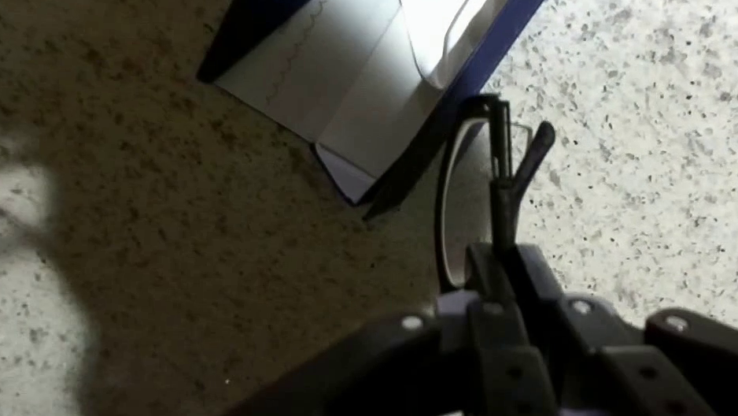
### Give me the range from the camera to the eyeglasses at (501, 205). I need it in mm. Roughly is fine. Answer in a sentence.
Looking through the camera, the eyeglasses at (501, 205) is about 178 mm away.

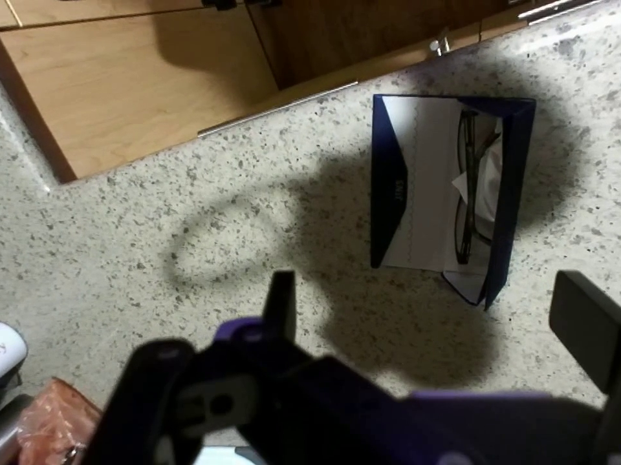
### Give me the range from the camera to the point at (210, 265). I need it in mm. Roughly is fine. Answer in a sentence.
Looking through the camera, the point at (210, 265) is about 550 mm away.

